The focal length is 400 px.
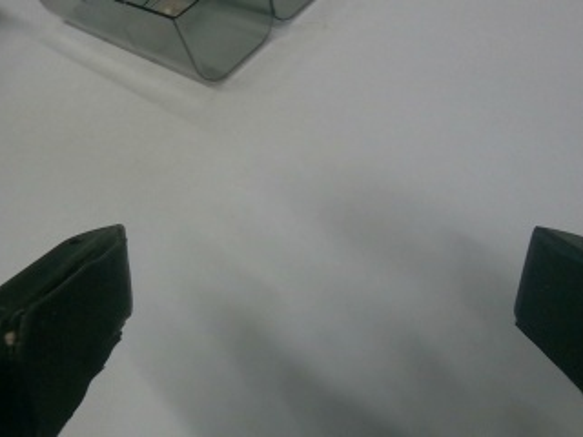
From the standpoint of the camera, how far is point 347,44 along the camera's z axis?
0.218 meters

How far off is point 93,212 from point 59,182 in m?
0.035

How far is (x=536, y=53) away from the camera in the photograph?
18.8cm

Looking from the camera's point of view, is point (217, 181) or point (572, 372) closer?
point (572, 372)

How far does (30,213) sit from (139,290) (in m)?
0.085

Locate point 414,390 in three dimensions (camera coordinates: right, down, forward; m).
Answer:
(0.038, 0.053, 0.122)

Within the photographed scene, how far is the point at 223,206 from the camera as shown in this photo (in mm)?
175

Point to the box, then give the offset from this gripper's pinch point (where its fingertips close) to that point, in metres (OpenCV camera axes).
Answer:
[206, 40], offset (-0.049, -0.096, 0.086)

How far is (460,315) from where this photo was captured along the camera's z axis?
0.132 metres

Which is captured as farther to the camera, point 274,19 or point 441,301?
point 274,19

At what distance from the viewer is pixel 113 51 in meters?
0.264

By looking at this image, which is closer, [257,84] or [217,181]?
[217,181]

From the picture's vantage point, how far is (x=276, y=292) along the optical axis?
149 millimetres

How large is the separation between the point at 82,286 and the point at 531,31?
0.740 feet

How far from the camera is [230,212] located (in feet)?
0.567

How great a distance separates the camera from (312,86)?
20.6 centimetres

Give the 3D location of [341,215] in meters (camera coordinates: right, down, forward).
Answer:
(0.020, -0.001, 0.161)

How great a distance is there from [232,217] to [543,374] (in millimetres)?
123
